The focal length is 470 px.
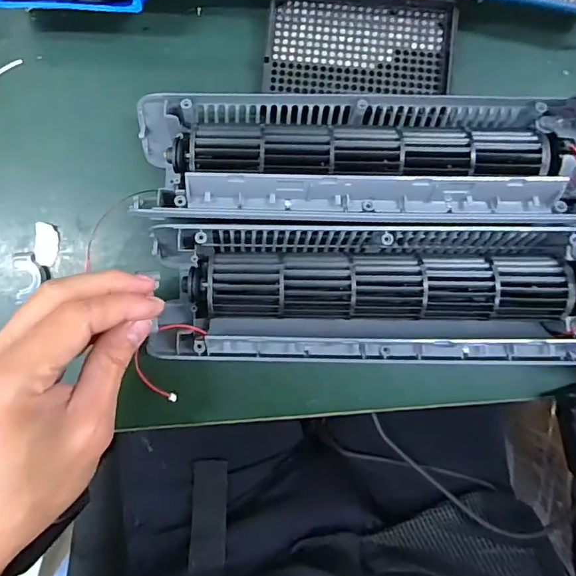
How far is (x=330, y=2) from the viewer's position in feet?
1.087

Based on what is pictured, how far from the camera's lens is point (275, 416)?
0.360 m

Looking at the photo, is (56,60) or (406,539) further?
(406,539)

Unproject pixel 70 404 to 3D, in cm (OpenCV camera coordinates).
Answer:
(-10.9, 5.7, 22.9)

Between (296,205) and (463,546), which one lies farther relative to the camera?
(463,546)

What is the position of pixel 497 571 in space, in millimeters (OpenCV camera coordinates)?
(167, 229, 433)

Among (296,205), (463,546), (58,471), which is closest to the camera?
(58,471)

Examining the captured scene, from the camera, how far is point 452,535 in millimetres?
448

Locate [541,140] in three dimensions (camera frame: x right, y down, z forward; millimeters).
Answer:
(158, -95, 307)

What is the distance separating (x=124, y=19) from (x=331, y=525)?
0.466 metres

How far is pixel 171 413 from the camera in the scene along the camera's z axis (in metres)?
0.353

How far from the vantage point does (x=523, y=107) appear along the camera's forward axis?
1.064ft

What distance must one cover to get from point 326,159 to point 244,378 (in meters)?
0.170

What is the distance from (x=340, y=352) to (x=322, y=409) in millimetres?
75

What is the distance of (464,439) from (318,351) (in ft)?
0.859

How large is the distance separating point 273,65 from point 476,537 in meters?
0.428

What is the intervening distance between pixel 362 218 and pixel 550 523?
0.539 m

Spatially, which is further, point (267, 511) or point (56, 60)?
point (267, 511)

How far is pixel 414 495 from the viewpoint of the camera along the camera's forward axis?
48.1cm

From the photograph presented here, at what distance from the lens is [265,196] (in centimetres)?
28.3

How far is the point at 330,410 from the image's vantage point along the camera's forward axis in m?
0.364

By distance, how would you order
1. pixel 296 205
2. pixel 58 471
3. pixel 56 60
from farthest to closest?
pixel 56 60 → pixel 296 205 → pixel 58 471

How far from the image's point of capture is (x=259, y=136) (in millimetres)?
288
